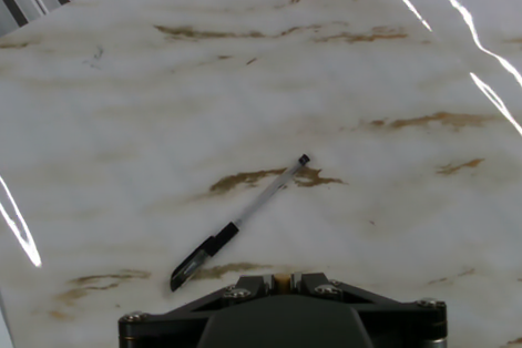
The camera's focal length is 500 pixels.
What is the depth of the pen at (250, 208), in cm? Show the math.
Actual size ≈ 14.7 cm
Edges: (171, 283), (307, 156)
Apparent size = √((307 - 171)² + (283 - 156)²) = 186 px
Depth = focal length × actual size / apparent size = 500 × 14.7 / 186 = 39.5 cm
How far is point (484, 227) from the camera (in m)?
0.419
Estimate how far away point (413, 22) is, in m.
0.475
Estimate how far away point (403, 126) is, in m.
0.441
